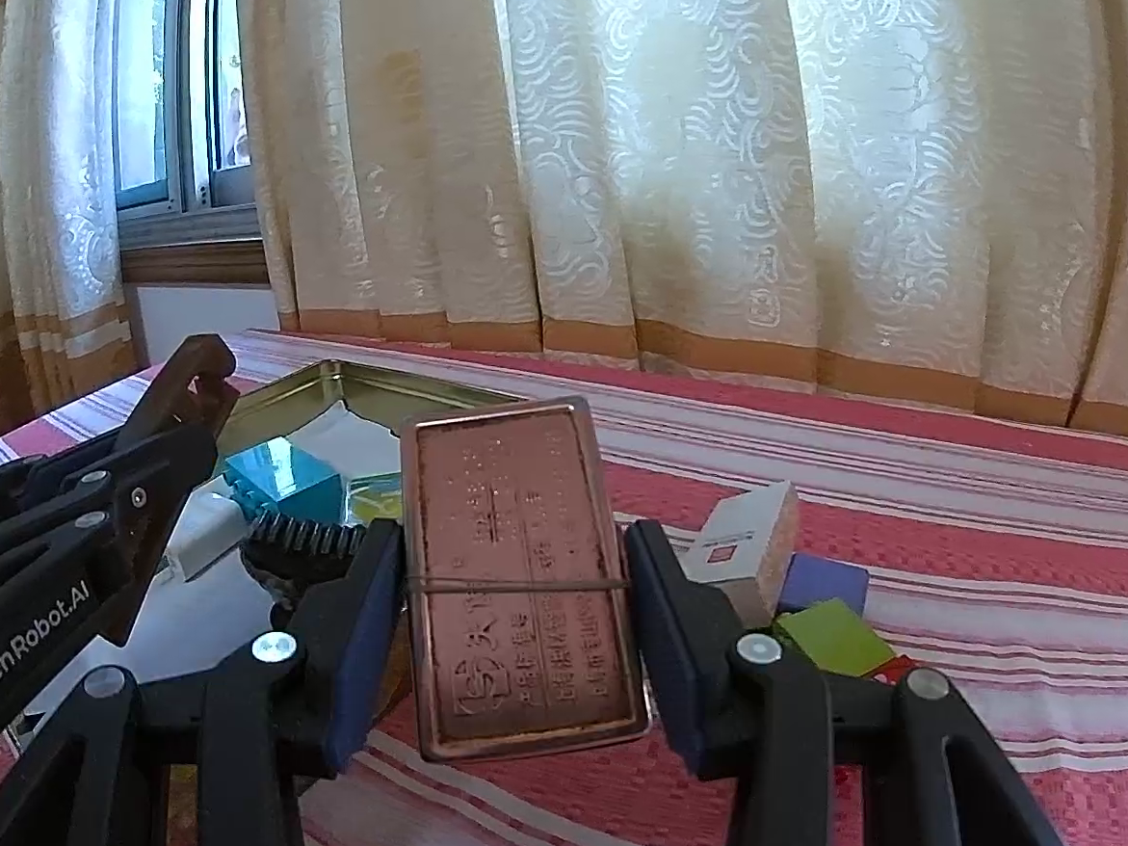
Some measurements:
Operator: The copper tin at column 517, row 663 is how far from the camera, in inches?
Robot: Somewhere near 3.8 inches.
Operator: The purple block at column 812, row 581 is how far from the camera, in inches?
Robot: Somewhere near 8.6 inches.
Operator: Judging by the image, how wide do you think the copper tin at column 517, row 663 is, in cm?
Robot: I'd estimate 4.1 centimeters.
